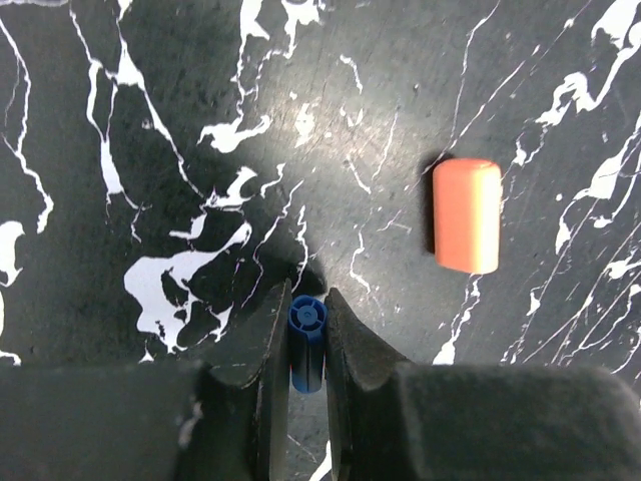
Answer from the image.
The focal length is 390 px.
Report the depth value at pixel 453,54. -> around 13.6 cm
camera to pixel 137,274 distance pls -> around 13.8 cm
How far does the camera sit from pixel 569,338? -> around 19.3 cm
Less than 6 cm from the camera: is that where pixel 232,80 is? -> no
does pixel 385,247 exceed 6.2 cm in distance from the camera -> yes
